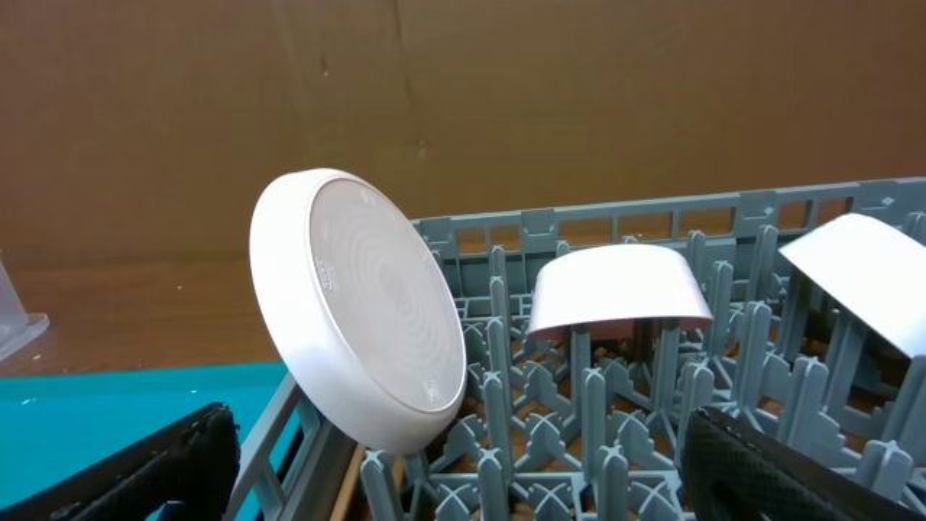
**how far the plate at (363, 326) from gripper fingers
Reply in plain English.**
Straight-line range from the fingertips to the plate at (363, 326): 15.4 centimeters.

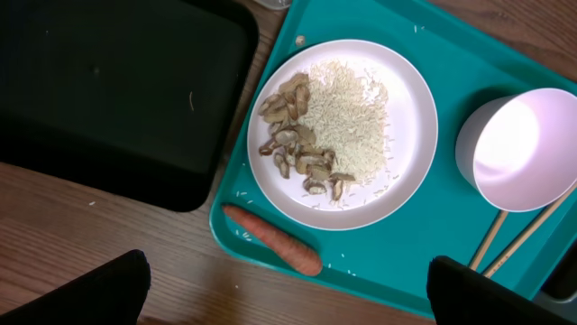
**how far the black tray at (109, 90) from gripper fingers
Reply in plain English.**
Straight-line range from the fingertips to the black tray at (109, 90): 26.0 centimeters.

